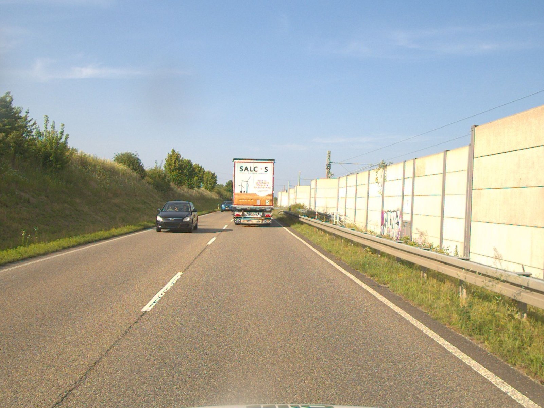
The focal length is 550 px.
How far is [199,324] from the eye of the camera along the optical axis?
6776mm

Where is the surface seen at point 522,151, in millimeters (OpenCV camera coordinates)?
(6933, -1384, 15372)

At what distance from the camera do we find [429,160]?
95.1ft

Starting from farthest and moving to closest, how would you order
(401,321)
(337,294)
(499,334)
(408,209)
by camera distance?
(408,209), (337,294), (401,321), (499,334)

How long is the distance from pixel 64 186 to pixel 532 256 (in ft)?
85.7

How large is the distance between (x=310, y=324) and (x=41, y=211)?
20697 millimetres

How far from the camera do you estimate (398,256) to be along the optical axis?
1322 centimetres

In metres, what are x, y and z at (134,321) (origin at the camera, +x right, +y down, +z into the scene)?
(-1.70, 1.38, 6.73)

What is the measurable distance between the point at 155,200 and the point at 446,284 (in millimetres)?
50781

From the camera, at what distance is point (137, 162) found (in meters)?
65.4

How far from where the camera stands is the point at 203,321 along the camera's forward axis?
6948mm

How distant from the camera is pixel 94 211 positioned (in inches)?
1297

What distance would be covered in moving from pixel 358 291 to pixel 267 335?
144 inches

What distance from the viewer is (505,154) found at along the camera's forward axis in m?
16.4

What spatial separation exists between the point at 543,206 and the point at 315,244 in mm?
7926

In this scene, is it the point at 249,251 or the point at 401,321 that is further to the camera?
the point at 249,251

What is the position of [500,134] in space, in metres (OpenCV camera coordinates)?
(6.90, -2.01, 16.71)

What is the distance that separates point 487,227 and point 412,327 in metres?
11.6

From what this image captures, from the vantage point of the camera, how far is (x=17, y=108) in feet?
103

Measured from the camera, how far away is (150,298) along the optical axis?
27.6 feet

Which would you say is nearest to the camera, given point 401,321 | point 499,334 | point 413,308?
point 499,334

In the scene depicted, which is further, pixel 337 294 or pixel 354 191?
pixel 354 191

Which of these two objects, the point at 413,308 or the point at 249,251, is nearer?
the point at 413,308
